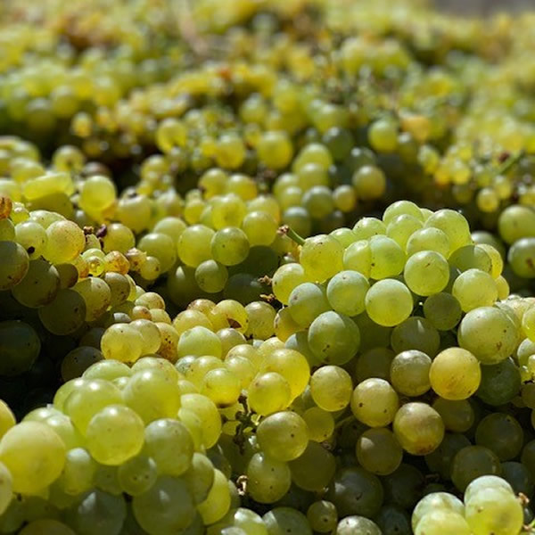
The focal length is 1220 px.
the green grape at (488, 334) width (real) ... 1.5 centimetres.
